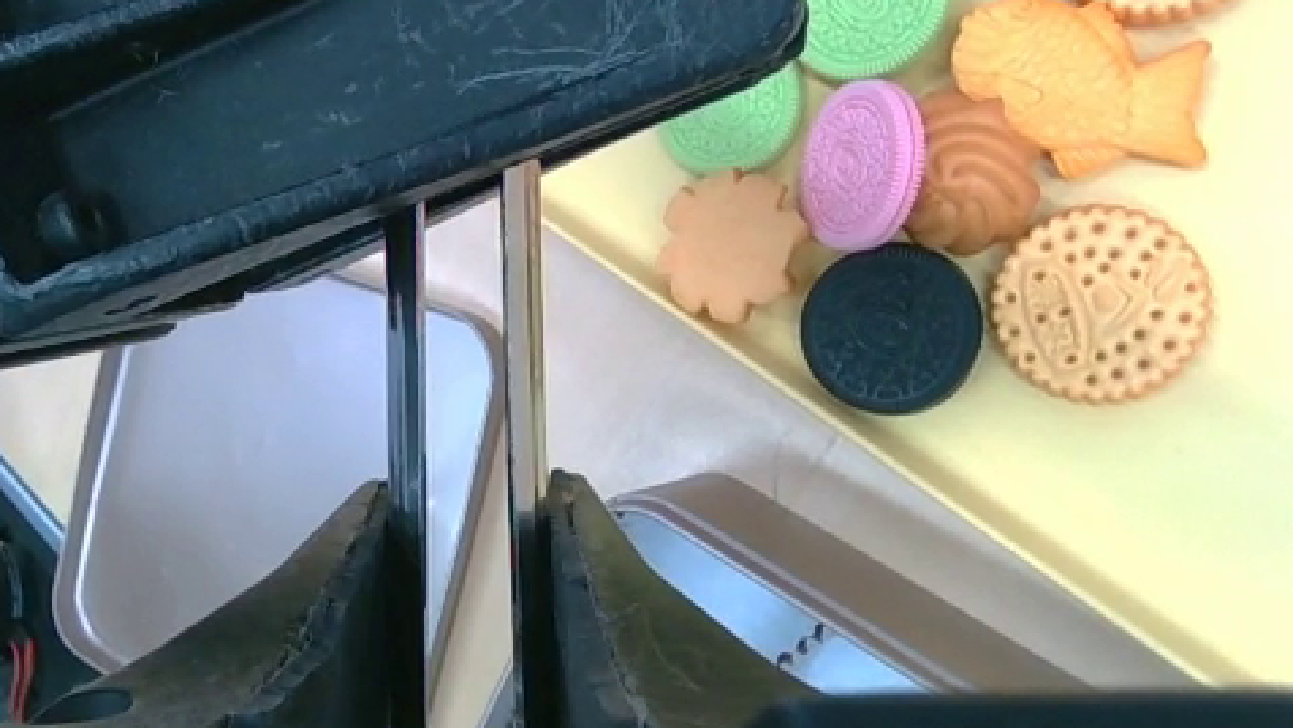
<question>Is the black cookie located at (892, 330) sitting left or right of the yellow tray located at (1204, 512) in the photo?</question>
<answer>Left.</answer>
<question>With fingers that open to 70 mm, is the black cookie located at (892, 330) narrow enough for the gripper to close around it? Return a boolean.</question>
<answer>True</answer>
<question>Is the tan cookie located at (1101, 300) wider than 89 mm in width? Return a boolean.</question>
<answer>False</answer>
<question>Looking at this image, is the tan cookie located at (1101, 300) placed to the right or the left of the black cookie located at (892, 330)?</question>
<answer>Right.</answer>
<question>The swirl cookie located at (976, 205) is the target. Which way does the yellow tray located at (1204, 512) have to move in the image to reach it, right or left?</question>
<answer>Left.</answer>
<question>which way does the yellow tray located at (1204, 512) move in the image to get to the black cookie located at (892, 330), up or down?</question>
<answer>Up.</answer>
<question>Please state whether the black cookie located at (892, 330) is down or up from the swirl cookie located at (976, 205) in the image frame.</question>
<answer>Down.</answer>
